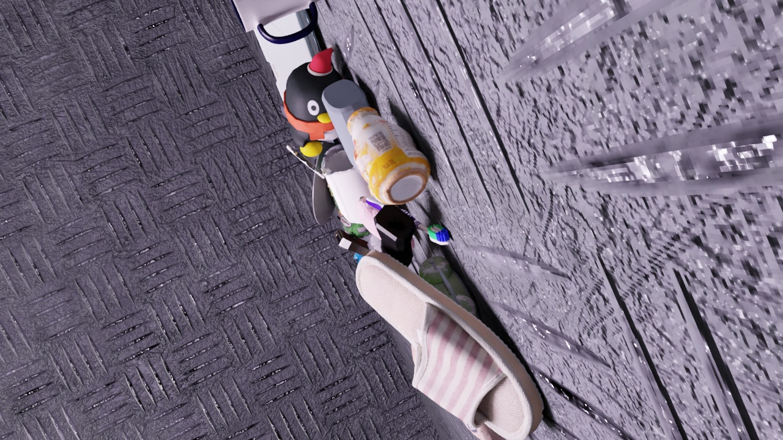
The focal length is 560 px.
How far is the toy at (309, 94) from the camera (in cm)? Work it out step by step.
Opposite edges: (320, 51), (312, 157)
Physical span parallel to the image plane ≈ 13.9 cm
Span in the image = √((320 - 312)² + (157 - 51)²) = 106 px
Distance = focal length · physical span / span in the image = 560 · 13.9 / 106 = 73.4 cm
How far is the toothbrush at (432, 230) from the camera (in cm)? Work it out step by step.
Opposite edges: (364, 202), (451, 239)
Physical span parallel to the image plane ≈ 11.3 cm
Span in the image = √((451 - 364)² + (239 - 202)²) = 95 px
Distance = focal length · physical span / span in the image = 560 · 11.3 / 95 = 66.6 cm
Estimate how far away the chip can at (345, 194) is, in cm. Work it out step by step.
Opposite edges: (335, 145), (373, 233)
Physical span parallel to the image plane ≈ 17.2 cm
Span in the image = √((373 - 335)² + (233 - 145)²) = 96 px
Distance = focal length · physical span / span in the image = 560 · 17.2 / 96 = 100.3 cm
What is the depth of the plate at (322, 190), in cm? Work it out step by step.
Opposite edges: (326, 142), (322, 224)
Physical span parallel to the image plane ≈ 15.0 cm
Span in the image = √((326 - 322)² + (224 - 142)²) = 82 px
Distance = focal length · physical span / span in the image = 560 · 15.0 / 82 = 102.4 cm
